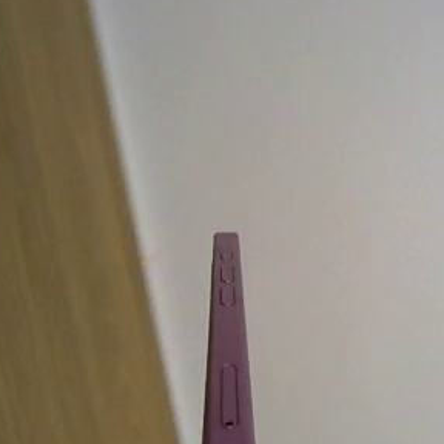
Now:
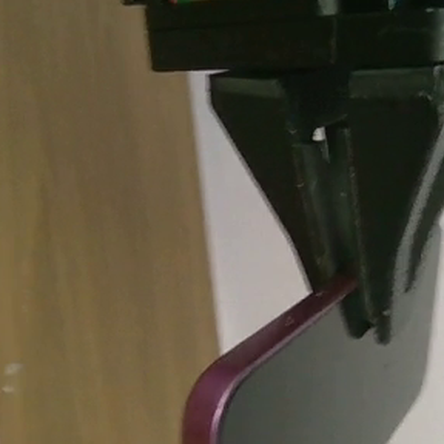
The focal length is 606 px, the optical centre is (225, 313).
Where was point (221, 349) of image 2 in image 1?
[132, 216]
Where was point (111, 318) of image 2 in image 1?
out of view
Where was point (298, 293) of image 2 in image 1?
[213, 145]
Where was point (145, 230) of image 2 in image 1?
[14, 71]
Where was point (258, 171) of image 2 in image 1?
moved
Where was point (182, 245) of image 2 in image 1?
[69, 93]
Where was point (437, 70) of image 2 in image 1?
moved
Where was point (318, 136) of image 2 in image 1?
out of view
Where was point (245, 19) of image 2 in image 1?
moved
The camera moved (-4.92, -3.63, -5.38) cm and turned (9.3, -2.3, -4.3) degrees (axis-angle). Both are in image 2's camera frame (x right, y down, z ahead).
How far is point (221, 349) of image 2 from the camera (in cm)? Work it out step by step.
Same point in image 1: (132, 216)
Lens distortion: small
Corrected for the turn = (132, 216) rotated by (-9.3, 2.3, 4.3) degrees = (162, 310)
Parallax in x = 162 − 221 = -59 px
Pixels from centre = 162 − 225 = -63 px
Depth = (focal length × move right − pixels from centre × move ahead) / parallax = (606 × (-4.92) − (-63) × (-5.38)) / (-59) = (-2981.52 − 338.94) / (-59) = -3320.46 / (-59) = 56.3 cm
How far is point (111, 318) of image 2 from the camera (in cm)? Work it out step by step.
Same point in image 1: out of view, so can't triangulate
Depth by eye ≈ 41.8 cm
